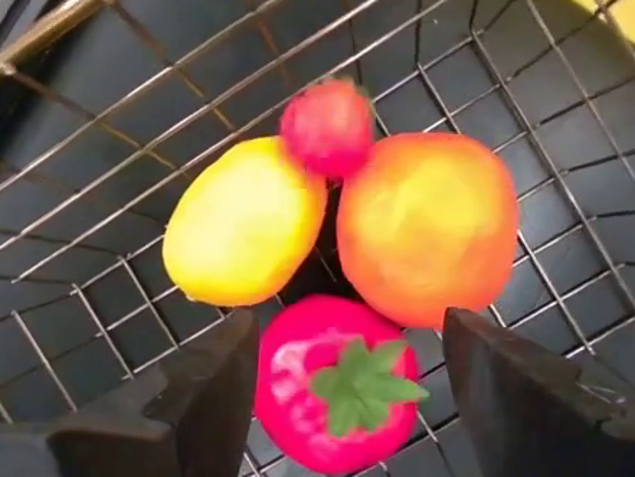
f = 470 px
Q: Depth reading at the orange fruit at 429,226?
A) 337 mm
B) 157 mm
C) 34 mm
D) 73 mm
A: B)
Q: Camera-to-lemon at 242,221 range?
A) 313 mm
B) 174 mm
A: B)
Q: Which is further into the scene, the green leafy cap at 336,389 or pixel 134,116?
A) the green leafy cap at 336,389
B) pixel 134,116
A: B)
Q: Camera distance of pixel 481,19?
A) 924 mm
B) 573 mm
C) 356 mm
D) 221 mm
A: D)
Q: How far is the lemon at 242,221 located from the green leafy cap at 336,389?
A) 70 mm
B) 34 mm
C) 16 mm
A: A)
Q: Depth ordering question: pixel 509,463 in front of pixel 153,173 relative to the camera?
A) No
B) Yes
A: B)
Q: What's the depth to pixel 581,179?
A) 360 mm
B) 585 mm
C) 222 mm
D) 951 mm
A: C)
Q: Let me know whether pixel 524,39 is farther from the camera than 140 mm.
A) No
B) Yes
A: B)
